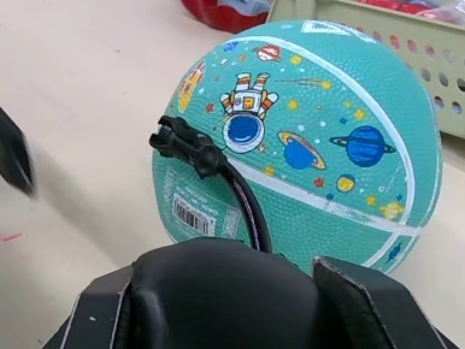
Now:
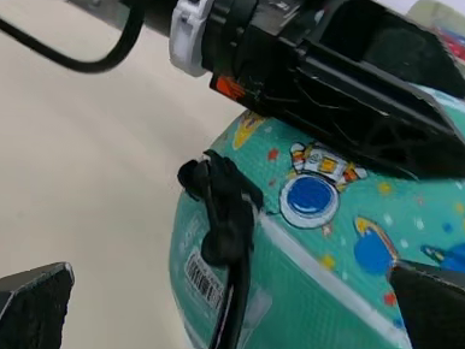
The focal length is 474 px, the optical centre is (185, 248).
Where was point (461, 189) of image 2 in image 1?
[345, 90]
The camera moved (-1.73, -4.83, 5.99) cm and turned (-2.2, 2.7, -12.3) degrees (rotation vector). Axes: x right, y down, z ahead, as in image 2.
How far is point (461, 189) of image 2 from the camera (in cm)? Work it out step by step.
Same point in image 1: (345, 90)
Lens distortion: small
Corrected for the turn = (345, 90) rotated by (2.2, -2.7, 12.3) degrees = (354, 108)
Shift in x = 354 - 461 = -107 px
Pixels from centre = 354 - 185 = 169 px
Depth = (focal length * move right - pixels from centre * move ahead) / shift = (474 * (-1.73) - 169 * 5.99) / (-107) = (-820.02 - 1012.31) / (-107) = -1832.33 / (-107) = 17.1 cm
